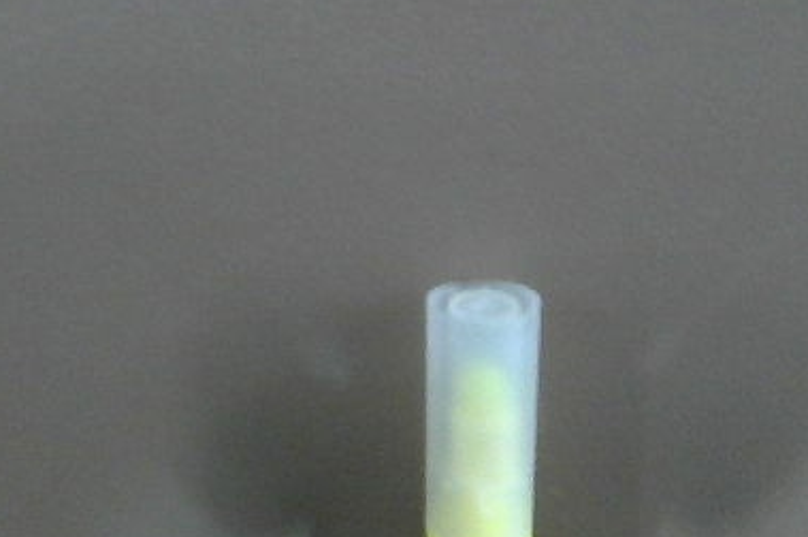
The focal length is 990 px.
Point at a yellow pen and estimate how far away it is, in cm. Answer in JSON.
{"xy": [480, 324], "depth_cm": 12.5}
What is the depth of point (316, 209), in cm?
14.1
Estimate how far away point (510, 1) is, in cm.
13.4
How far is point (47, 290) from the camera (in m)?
0.143
